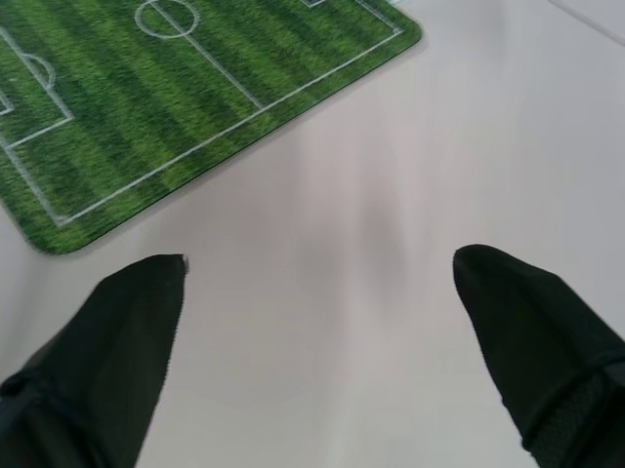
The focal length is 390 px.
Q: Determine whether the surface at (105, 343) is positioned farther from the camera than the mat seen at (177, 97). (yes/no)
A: No.
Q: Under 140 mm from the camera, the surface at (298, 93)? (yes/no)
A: No.
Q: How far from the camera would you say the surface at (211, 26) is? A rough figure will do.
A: 22 cm from the camera.
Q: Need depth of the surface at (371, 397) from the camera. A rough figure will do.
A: About 14 cm from the camera.
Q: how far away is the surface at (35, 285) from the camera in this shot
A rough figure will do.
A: 15 cm from the camera.
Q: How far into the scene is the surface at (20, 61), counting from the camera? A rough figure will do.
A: The depth is 20 cm.
